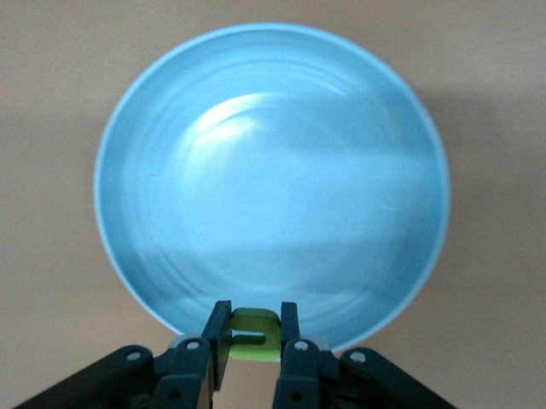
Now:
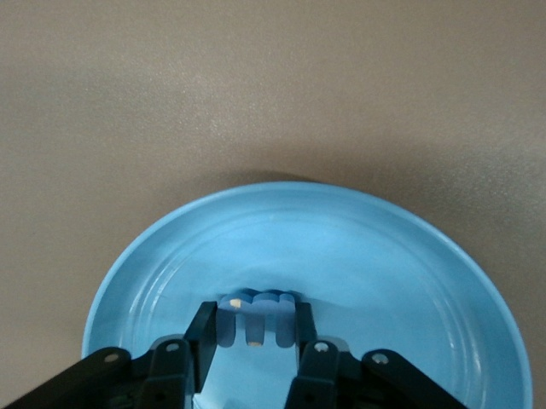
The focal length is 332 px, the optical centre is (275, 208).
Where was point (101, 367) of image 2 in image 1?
on the gripper
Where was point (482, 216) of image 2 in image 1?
[386, 32]
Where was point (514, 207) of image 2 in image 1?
[410, 17]
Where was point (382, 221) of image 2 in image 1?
[300, 50]
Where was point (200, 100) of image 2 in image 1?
out of view
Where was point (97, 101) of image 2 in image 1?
[48, 21]
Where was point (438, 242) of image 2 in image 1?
[344, 49]
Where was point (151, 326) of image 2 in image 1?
[149, 203]
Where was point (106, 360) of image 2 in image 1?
on the gripper
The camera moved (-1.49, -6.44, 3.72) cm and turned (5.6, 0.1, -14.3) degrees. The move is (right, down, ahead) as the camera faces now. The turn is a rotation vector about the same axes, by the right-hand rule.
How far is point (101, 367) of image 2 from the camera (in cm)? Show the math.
Same point in image 1: it moves with the camera, so can't triangulate
Depth ≈ 10.3 cm
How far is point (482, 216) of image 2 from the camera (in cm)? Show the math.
Same point in image 1: (386, 32)
Lens distortion: small
With the camera's turn undone = (386, 32) rotated by (-5.6, -0.1, 14.3) degrees = (415, 102)
Disparity in y = 102 - 216 = -114 px
Pixels from centre = 102 - 208 = -106 px
Depth = (focal length · move down - pixels from centre · move ahead) / disparity = (332 · (-6.44) - (-106) · 3.72) / (-114) = (-2138.08 - (-394.32)) / (-114) = -1743.76 / (-114) = 15.3 cm
